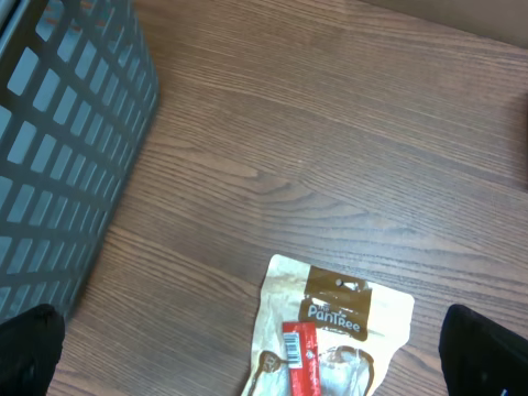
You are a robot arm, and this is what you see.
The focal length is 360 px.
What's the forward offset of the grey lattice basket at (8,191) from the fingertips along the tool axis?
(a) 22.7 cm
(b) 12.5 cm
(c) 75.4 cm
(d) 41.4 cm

b

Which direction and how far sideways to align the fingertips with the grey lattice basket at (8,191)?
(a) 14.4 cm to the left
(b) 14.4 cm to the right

a

